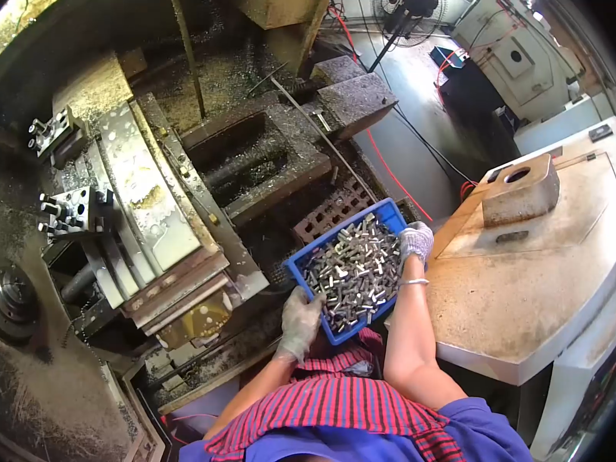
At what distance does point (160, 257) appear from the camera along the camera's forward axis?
0.28 meters

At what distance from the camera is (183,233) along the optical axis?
295mm

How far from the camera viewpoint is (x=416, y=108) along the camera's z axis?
1.72 meters

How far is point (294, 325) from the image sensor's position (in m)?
0.37

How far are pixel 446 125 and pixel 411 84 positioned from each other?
54.3 cm

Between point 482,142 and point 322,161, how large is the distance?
2.28m

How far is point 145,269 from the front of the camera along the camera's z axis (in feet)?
0.90

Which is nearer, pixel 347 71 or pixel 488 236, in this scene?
pixel 488 236

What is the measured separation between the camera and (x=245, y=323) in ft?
1.93

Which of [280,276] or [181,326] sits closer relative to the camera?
[181,326]

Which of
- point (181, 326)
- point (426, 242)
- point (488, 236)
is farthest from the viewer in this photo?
point (488, 236)

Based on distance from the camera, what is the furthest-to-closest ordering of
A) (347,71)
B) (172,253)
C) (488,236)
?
(347,71) → (488,236) → (172,253)

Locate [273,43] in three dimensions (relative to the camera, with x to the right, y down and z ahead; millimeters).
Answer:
(-107, -674, 653)

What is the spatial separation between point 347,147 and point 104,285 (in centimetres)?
71.1

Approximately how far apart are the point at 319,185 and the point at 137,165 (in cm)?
49.6

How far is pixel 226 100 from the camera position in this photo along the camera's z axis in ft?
2.16

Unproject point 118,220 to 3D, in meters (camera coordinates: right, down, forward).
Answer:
(-0.275, -0.017, 0.267)

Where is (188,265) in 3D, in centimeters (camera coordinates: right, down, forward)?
(-17.3, 5.1, 31.4)

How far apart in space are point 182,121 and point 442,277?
85.8 centimetres

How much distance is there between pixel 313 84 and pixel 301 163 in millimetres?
293

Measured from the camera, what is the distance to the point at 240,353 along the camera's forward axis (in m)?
0.56

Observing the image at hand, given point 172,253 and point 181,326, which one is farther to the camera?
point 181,326

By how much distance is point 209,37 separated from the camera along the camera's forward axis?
0.47 meters
